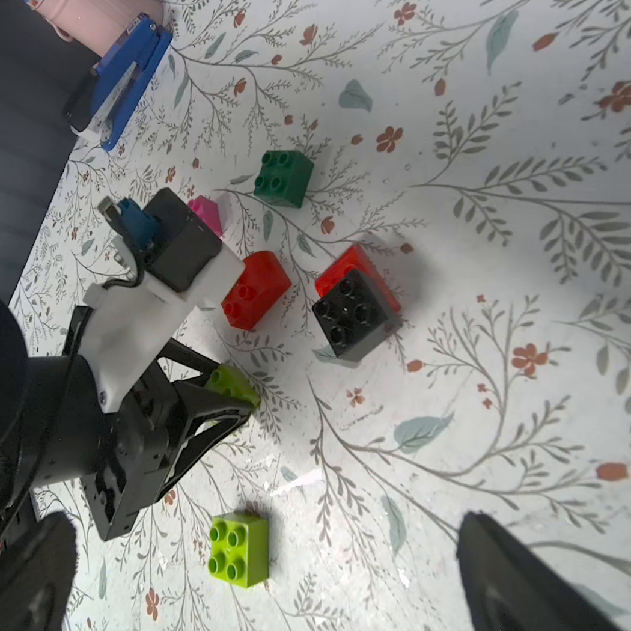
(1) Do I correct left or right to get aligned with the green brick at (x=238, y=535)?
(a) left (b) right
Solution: (a) left
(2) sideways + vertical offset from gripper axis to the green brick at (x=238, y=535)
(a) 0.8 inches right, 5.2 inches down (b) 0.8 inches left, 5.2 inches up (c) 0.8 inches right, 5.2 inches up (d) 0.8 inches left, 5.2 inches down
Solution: (d) 0.8 inches left, 5.2 inches down
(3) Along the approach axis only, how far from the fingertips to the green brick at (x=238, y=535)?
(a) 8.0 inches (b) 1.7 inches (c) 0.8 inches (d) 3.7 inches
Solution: (d) 3.7 inches
